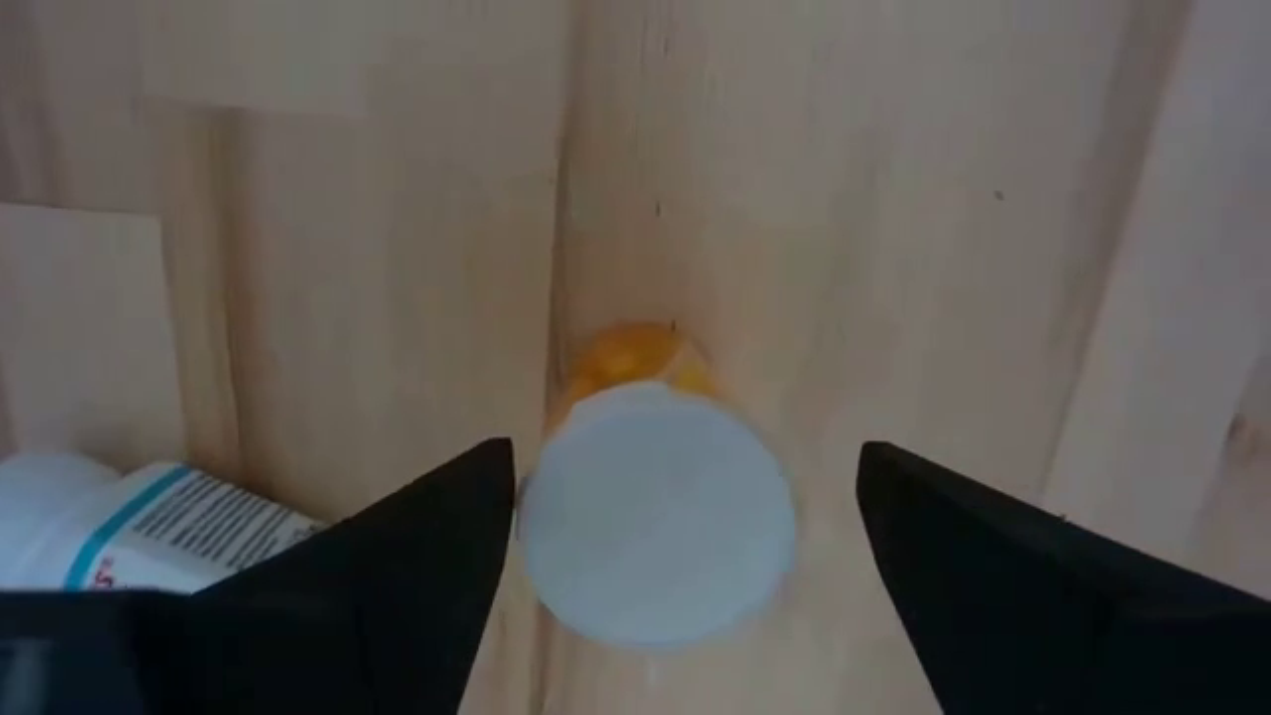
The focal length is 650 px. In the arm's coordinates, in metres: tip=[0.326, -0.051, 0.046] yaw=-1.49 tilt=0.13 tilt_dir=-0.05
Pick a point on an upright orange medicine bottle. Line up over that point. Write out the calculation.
Upright orange medicine bottle: pixel (656, 511)
Spot straight below the gripper: (699, 476)
Error right in the image ≈ -0.008 m
Error up in the image ≈ -0.001 m
Image right, in the arm's axes = (cos(yaw), sin(yaw)) = (cos(-1.49), sin(-1.49)) = (0.081, -0.997)
Image up, in the arm's axes = (-sin(yaw), cos(yaw)) = (0.997, 0.081)
Move = error right × image right + error up × image up = -0.008 × (0.081, -0.997) + (-0.001) × (0.997, 0.081) = (-0.002, 0.008) m
Goal = tip + move = (0.326, -0.051) + (-0.002, 0.008) = (0.324, -0.043) m
Length of the move = √((-0.002)² + 0.008²) = 0.008 m
Lined up before the move (within 0.02 m)? 0.008 < 0.02, so yes
